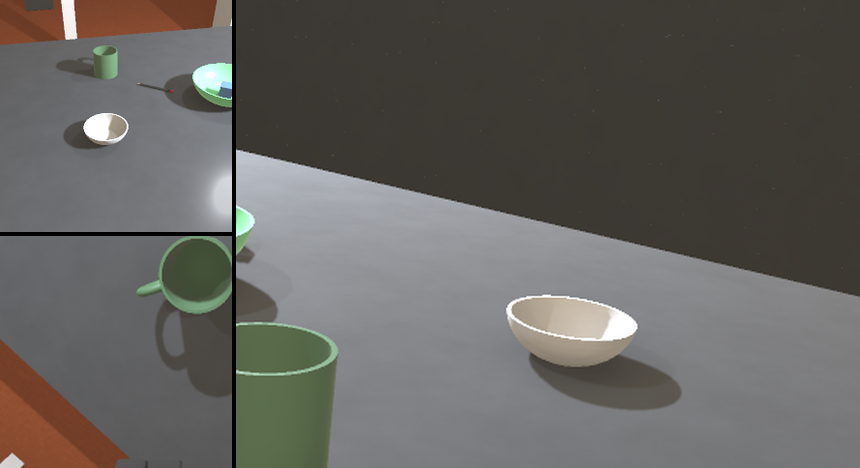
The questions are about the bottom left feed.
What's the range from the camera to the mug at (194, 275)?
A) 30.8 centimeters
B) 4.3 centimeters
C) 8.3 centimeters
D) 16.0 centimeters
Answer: A) 30.8 centimeters
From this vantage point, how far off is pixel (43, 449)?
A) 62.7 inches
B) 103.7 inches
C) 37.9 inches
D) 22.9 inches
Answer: A) 62.7 inches
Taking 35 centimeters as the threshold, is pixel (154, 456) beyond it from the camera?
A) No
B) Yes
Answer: B) Yes
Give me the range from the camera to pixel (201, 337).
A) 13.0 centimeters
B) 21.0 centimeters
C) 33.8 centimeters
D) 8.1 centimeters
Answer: C) 33.8 centimeters
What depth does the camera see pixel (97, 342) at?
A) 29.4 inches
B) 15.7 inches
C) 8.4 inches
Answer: B) 15.7 inches
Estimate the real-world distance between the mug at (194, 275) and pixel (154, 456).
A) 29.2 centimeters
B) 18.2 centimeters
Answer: A) 29.2 centimeters
